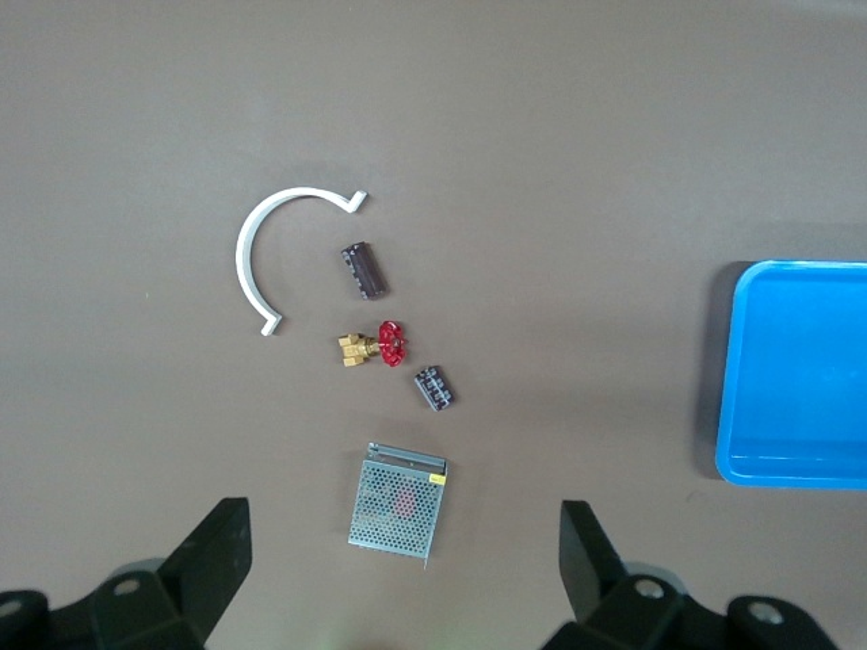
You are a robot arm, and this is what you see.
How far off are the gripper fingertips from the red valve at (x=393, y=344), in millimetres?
Around 423 mm.
